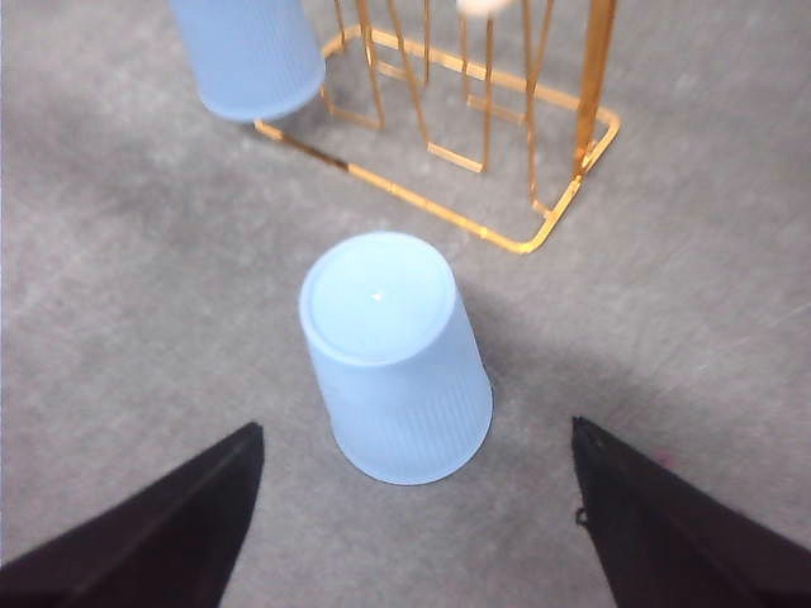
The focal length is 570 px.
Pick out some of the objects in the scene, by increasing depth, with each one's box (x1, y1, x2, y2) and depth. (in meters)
- light blue cup: [299, 232, 493, 485]; 0.202 m
- light blue cup: [170, 0, 326, 122]; 0.330 m
- gold wire rack: [255, 0, 620, 253]; 0.406 m

